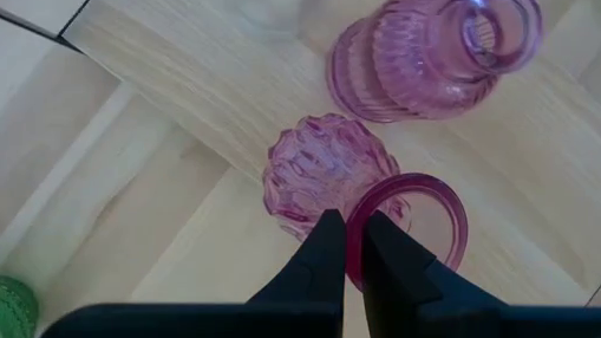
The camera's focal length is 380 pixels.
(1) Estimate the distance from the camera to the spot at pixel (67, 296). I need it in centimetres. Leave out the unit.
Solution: 27.7
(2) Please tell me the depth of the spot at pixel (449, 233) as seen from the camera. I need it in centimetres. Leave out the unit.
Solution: 11.1
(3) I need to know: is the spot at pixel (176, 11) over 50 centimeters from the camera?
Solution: No
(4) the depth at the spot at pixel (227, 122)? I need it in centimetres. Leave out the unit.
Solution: 23.6
